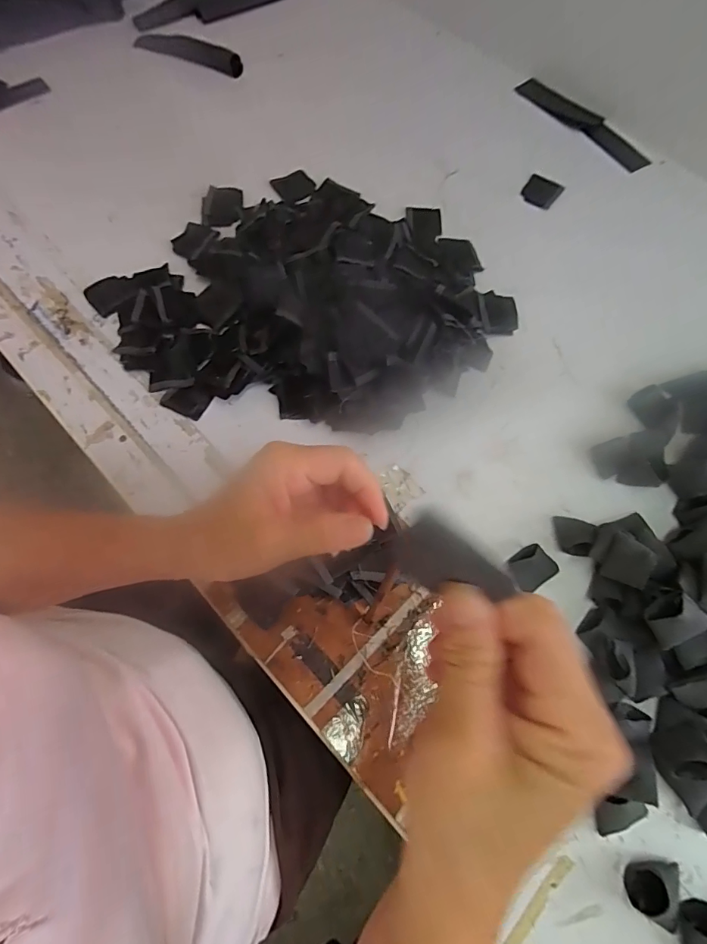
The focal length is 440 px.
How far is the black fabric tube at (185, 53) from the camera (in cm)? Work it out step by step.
Opposite edges: (139, 35), (243, 68)
True size ≈ 17.4 cm
Apparent size = √((243 - 139)² + (68 - 35)²) = 109 px
Depth = focal length × true size / apparent size = 440 × 17.4 / 109 = 70.2 cm
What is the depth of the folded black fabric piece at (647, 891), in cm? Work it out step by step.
Opposite edges: (665, 860), (665, 929)
True size ≈ 5.0 cm
Apparent size = 929 - 860 = 69 px
Depth = focal length × true size / apparent size = 440 × 5.0 / 69 = 31.9 cm
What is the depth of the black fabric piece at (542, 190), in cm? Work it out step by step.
Opposite edges: (525, 183), (556, 200)
True size ≈ 4.8 cm
Apparent size = √((556 - 525)² + (200 - 183)²) = 35 px
Depth = focal length × true size / apparent size = 440 × 4.8 / 35 = 60.3 cm
